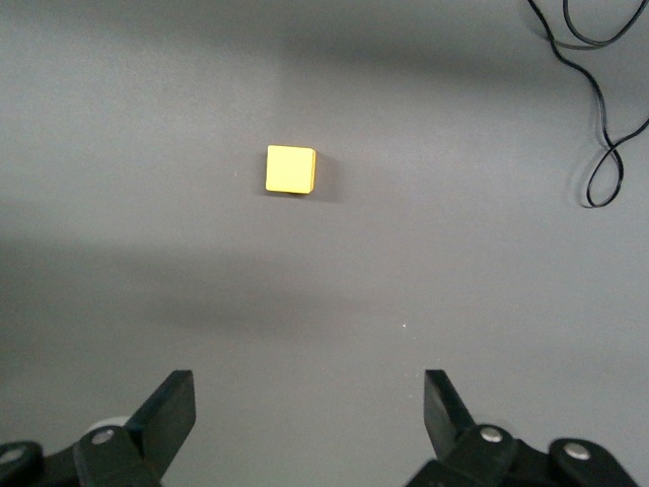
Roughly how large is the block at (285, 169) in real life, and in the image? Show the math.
Physical size ≈ 5.3 cm
Endpoints: (267, 168), (315, 171)
Size in pixels = √((315 − 267)² + (171 − 168)²) = 48 px
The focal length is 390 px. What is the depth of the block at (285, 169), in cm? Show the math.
Distance from the camera = focal length × physical size / size in pixels = 390 × 5.3 / 48 = 43.1 cm
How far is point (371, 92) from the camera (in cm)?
46.4
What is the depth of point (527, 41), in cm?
44.6
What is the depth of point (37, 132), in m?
0.489
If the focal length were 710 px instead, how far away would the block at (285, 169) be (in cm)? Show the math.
Distance from the camera = focal length × physical size / size in pixels = 710 × 5.3 / 48 = 78.4 cm
